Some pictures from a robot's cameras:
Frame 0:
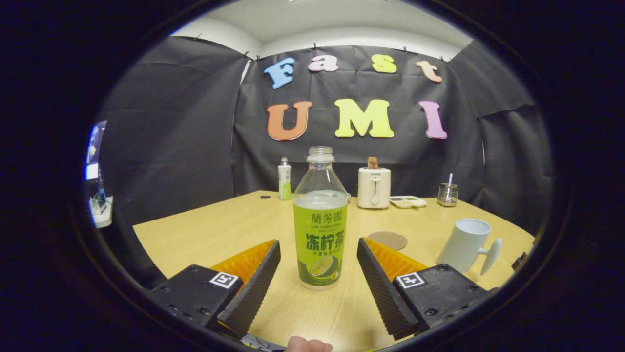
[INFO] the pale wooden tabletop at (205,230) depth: 12 inches
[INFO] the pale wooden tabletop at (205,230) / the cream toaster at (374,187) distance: 22 inches
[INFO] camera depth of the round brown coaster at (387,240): 12 inches
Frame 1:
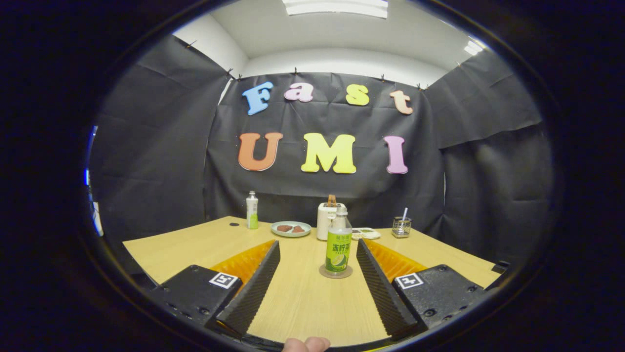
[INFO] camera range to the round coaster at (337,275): 12 inches
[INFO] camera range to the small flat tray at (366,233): 25 inches
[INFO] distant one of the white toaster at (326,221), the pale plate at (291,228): The pale plate
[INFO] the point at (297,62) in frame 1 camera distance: 42 inches
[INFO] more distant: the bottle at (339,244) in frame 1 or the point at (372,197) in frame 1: The point at (372,197) in frame 1
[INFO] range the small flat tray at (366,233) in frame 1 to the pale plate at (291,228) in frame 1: 14 inches
